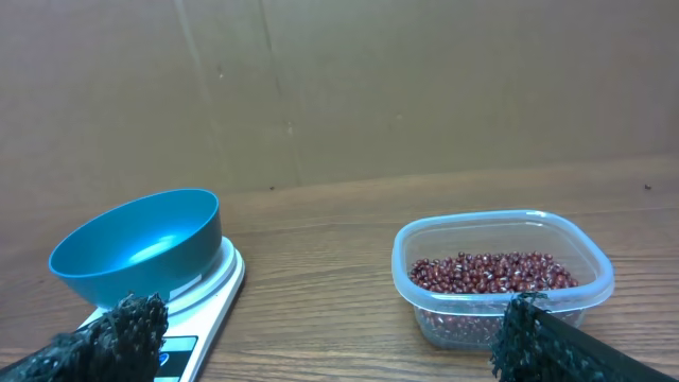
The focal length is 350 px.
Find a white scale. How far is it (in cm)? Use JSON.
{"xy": [202, 300], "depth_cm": 35.6}
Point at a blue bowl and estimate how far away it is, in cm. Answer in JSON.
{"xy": [111, 247], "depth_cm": 40.7}
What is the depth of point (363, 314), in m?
0.342
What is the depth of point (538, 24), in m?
0.488
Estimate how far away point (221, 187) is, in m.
0.681
